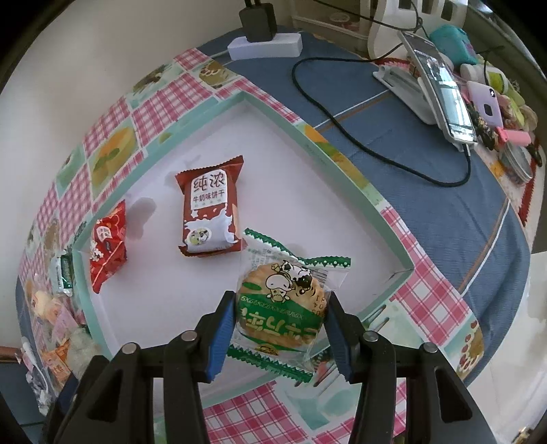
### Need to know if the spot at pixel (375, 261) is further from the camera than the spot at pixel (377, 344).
Yes

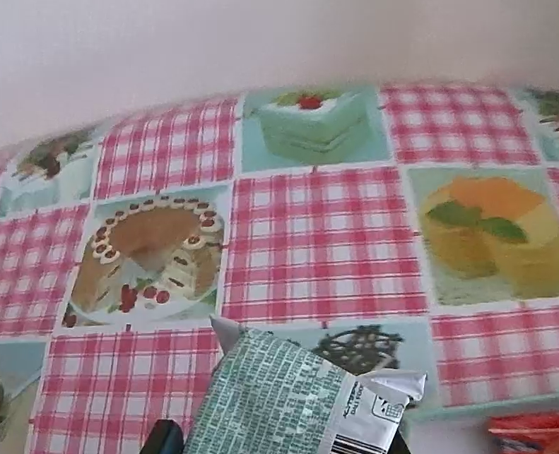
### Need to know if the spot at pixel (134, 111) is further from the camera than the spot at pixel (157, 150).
Yes

